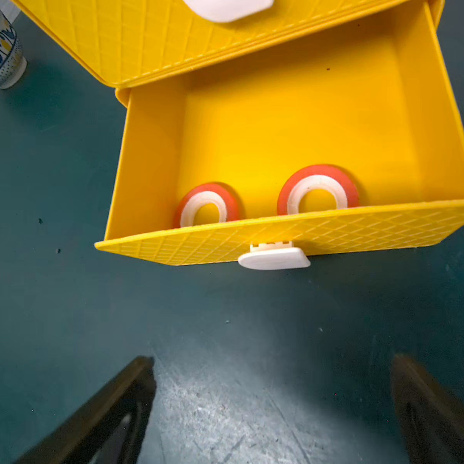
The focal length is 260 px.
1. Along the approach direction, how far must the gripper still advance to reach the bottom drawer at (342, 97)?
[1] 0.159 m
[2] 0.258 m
[1]
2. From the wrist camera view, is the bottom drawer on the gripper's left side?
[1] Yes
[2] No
[2]
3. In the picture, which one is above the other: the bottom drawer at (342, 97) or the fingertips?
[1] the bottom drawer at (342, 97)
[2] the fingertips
[1]
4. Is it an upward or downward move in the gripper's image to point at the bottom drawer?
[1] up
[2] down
[1]
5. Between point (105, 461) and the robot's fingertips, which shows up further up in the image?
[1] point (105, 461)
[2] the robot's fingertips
[2]
